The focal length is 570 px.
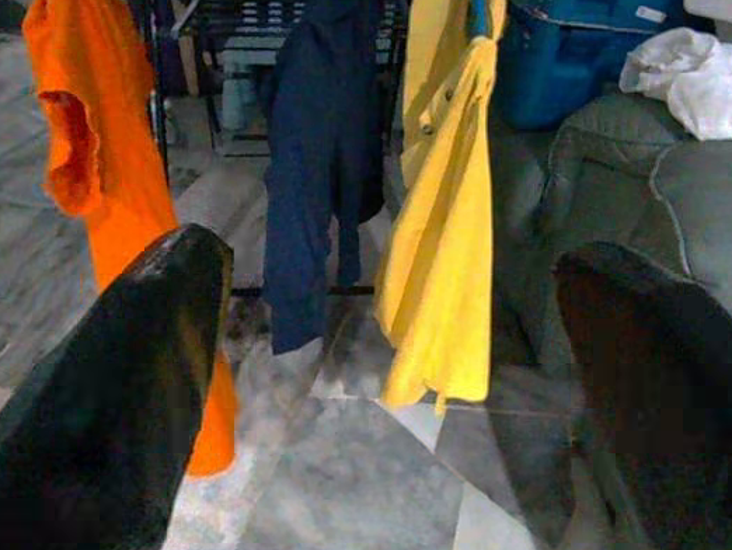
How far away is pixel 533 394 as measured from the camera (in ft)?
3.52

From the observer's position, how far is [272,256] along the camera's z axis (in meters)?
0.63

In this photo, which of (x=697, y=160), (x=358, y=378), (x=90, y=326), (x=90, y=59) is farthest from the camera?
(x=358, y=378)

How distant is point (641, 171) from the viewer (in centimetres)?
71.0

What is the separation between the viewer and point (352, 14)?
55.8 centimetres

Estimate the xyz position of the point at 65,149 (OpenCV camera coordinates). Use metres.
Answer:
(-0.263, -0.109, 0.484)

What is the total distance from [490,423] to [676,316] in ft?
3.31

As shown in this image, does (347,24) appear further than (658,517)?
Yes

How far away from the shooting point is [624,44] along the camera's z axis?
863mm

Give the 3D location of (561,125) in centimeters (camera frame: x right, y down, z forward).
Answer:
(32.3, -24.7, 94.4)

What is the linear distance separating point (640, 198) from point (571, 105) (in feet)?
0.90

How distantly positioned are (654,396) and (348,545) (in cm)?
86.2

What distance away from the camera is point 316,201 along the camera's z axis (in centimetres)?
61.8

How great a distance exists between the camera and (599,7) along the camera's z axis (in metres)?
0.83

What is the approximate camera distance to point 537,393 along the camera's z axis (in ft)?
3.53

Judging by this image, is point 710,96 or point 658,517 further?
point 710,96

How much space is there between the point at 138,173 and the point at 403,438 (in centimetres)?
64.4

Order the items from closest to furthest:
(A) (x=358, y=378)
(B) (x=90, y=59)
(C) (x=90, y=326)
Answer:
1. (C) (x=90, y=326)
2. (B) (x=90, y=59)
3. (A) (x=358, y=378)

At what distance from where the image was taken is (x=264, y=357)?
1124 mm

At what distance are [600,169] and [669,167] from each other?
5.48 inches

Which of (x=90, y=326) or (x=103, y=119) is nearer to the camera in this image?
(x=90, y=326)

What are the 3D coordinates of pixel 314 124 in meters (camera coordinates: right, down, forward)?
(-0.054, -0.159, 0.593)

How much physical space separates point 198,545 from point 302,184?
0.56 meters
